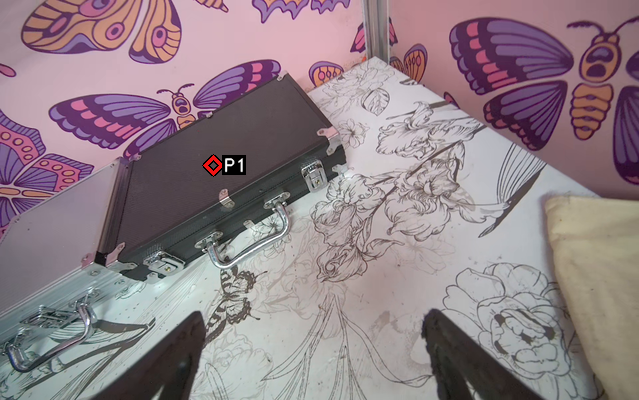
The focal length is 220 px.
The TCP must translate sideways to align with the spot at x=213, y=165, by 13.3 cm left.
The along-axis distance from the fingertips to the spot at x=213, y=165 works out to 21.4 cm.
